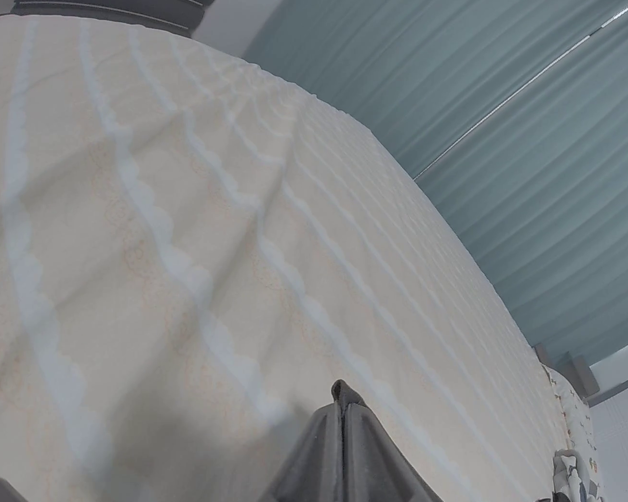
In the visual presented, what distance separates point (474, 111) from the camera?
1.053 m

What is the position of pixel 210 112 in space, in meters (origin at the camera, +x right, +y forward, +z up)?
(-0.120, 0.265, 0.161)

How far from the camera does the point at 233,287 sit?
0.499ft

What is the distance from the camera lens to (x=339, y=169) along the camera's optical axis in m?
0.428

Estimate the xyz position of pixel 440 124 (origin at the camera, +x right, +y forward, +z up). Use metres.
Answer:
(0.651, 1.166, 0.691)

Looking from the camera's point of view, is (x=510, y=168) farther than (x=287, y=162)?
Yes

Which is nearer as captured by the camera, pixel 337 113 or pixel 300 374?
pixel 300 374

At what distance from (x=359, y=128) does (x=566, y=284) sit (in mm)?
1388

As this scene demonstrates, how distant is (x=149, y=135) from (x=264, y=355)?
0.192 meters

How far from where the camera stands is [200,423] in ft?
0.304

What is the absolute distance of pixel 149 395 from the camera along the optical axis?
87mm

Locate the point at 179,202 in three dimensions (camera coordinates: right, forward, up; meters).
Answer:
(-0.093, 0.164, 0.035)

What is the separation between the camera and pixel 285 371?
137mm

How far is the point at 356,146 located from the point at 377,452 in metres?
0.699

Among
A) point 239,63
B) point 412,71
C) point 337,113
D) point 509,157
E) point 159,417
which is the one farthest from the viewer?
point 412,71

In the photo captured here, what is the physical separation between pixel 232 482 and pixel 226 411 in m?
0.034

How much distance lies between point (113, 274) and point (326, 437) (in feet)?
0.406

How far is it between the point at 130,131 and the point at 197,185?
7.0 centimetres

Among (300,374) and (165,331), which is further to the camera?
(300,374)

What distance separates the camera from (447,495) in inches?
5.19

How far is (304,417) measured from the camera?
124 millimetres

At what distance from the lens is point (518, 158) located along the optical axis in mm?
993

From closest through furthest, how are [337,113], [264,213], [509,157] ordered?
1. [264,213]
2. [337,113]
3. [509,157]
